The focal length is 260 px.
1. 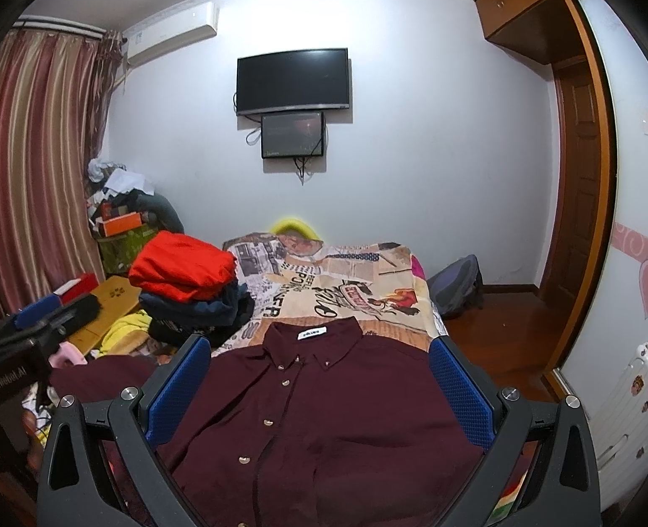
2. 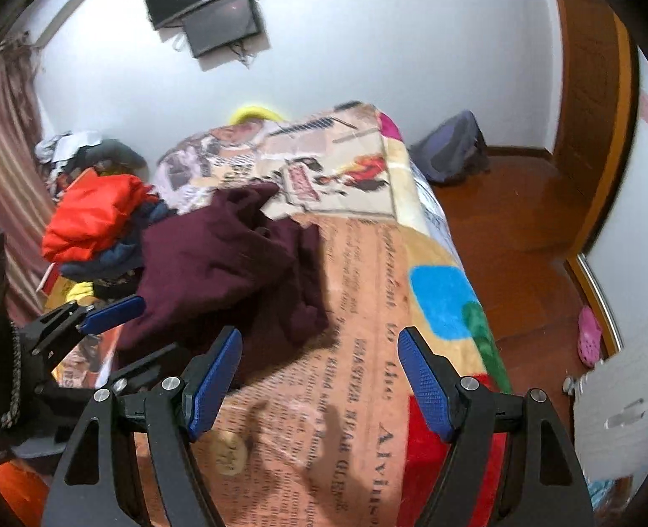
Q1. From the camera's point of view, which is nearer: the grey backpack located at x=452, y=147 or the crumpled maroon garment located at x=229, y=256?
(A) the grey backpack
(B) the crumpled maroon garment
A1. (B) the crumpled maroon garment

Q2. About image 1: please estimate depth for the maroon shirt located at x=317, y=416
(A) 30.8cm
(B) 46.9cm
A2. (A) 30.8cm

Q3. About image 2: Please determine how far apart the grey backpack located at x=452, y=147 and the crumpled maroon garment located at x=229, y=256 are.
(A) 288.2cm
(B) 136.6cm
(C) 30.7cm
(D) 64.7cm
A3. (B) 136.6cm

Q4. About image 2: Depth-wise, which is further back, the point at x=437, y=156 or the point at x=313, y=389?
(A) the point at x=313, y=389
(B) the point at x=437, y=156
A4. (B) the point at x=437, y=156

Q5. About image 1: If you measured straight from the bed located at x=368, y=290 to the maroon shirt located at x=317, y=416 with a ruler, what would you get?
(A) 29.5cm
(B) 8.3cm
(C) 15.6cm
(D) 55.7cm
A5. (D) 55.7cm

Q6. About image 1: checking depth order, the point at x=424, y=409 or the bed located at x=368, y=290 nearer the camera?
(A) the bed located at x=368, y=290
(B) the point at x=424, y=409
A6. (B) the point at x=424, y=409

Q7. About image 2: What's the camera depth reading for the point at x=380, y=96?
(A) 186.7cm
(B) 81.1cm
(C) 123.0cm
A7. (C) 123.0cm

